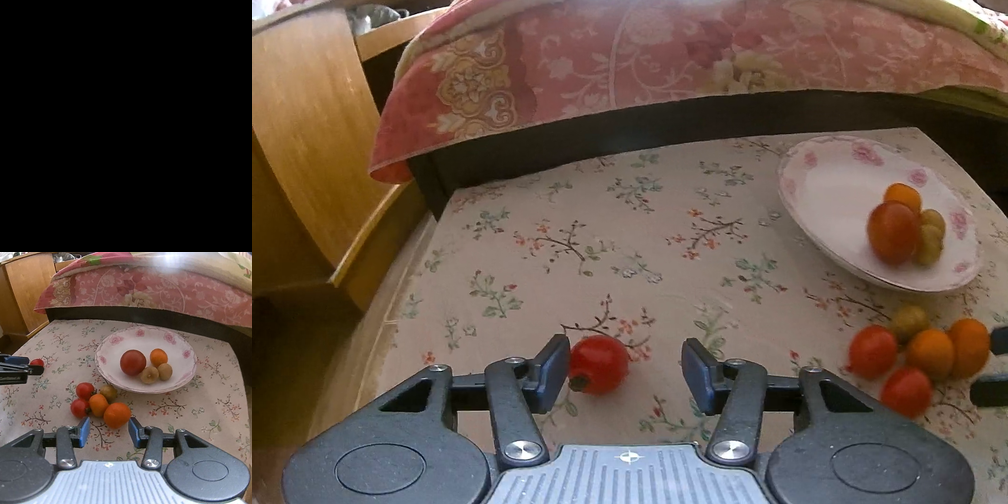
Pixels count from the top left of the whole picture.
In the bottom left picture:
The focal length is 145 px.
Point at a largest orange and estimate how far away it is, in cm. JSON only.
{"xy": [117, 415], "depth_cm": 17.7}
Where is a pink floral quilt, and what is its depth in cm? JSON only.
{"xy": [156, 293], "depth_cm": 28.3}
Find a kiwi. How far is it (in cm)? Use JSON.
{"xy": [108, 392], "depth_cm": 21.1}
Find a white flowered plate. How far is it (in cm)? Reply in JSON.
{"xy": [111, 343], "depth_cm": 28.5}
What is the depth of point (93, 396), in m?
0.203
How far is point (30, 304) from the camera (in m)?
0.673
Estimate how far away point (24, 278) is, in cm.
54.3
